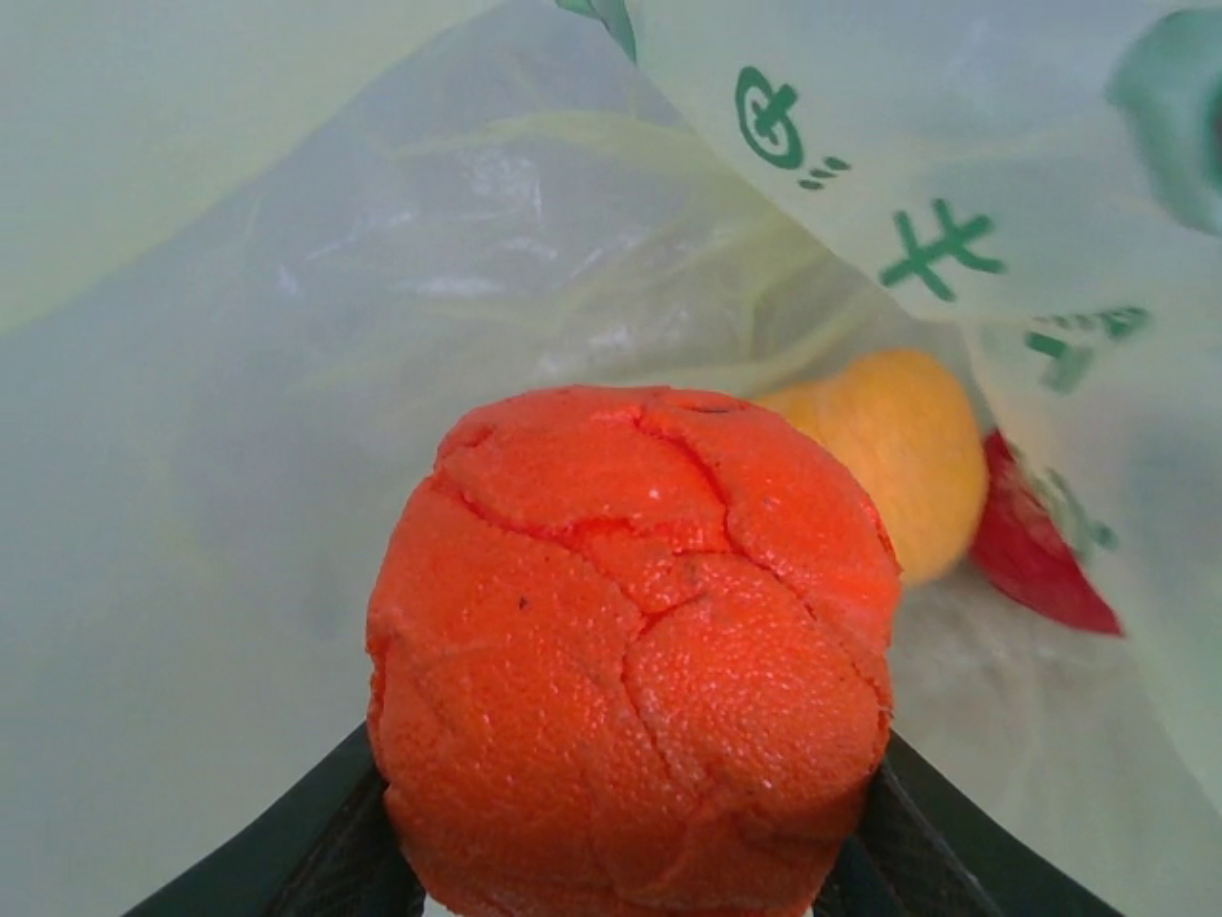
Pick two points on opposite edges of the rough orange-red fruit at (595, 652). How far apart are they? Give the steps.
True size ≈ 5.2 cm
Edges: (369, 652), (886, 652)
Apparent size = 886 − 369 = 517 px
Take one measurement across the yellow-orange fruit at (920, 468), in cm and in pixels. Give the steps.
True size ≈ 5.3 cm
Edges: (841, 371), (973, 534)
Apparent size = √((973 − 841)² + (534 − 371)²) = 210 px
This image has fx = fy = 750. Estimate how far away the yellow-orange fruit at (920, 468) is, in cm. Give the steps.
Distance from the camera = focal length × true size / apparent size = 750 × 5.3 / 210 = 18.9 cm
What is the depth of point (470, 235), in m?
0.249
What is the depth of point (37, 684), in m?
0.188
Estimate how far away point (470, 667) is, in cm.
6.8
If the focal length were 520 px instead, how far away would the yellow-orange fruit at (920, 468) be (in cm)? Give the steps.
Distance from the camera = focal length × true size / apparent size = 520 × 5.3 / 210 = 13.1 cm
